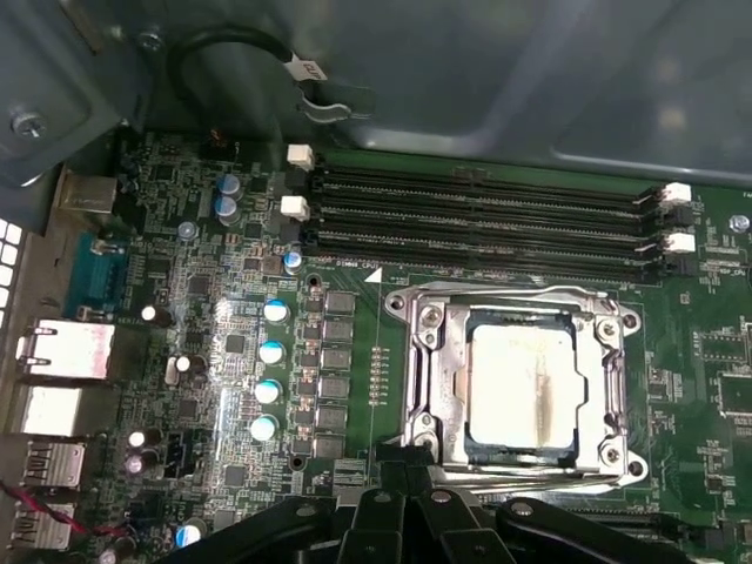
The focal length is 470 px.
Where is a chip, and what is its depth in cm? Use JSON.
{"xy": [236, 341], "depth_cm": 17.3}
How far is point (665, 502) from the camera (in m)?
0.17
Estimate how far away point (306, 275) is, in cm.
18.1
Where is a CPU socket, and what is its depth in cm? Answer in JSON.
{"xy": [515, 404], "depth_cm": 16.9}
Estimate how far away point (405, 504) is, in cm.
11.5
